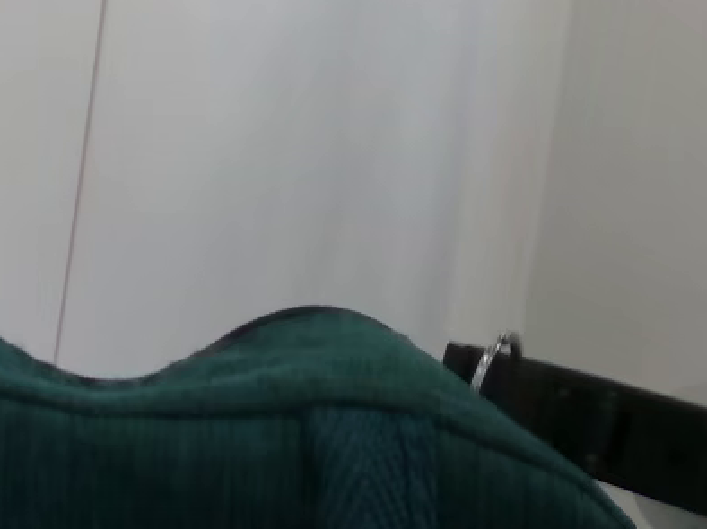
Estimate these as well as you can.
**Question:** How much distance separates the camera from pixel (524,309)?
**Answer:** 1.63 m

**Question:** How much distance separates the camera from pixel (340,74)?
**Answer:** 0.97 m

**Question:** How much distance separates the camera from pixel (630,83)?
**Answer:** 1.64 m

**Question:** How much distance separates the camera from pixel (438,130)?
**Answer:** 1.21 m

**Question:** How much distance separates the camera from pixel (630,121)?
**Answer:** 1.63 m

**Question:** How much distance separates the camera from pixel (221,293)?
**Answer:** 0.82 m

**Question:** what depth is pixel (445,185) at
**Answer:** 1.25 m

